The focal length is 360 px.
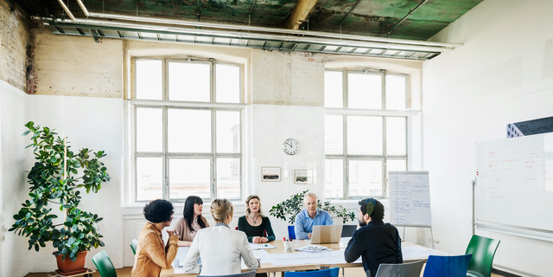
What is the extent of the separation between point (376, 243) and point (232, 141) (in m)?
4.30

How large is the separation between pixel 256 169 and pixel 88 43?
3.58 meters

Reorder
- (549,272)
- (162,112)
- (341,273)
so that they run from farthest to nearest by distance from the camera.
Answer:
(162,112) → (341,273) → (549,272)

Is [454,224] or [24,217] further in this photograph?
[454,224]

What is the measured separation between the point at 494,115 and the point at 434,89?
63.5 inches

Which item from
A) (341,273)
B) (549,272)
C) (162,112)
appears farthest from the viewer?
(162,112)

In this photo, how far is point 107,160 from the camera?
6.06m

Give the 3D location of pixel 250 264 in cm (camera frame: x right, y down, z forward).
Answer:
(-21, 101, 290)

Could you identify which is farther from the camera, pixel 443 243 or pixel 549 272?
pixel 443 243

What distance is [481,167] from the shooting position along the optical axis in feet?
17.7

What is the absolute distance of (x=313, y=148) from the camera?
693cm

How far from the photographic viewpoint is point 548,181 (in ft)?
14.6

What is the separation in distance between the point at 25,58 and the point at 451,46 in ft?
23.3

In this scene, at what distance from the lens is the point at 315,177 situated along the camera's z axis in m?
6.91

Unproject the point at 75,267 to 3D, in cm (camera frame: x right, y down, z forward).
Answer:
(-290, 187, 520)

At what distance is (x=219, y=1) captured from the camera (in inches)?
227

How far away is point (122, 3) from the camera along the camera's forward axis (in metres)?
5.79

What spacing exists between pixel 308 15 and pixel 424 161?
3.82 metres

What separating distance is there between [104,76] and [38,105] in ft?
3.66

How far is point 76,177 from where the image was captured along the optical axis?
589 cm

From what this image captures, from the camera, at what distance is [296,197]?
20.5 feet

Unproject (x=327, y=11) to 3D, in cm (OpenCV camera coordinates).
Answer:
(86, -214, 609)
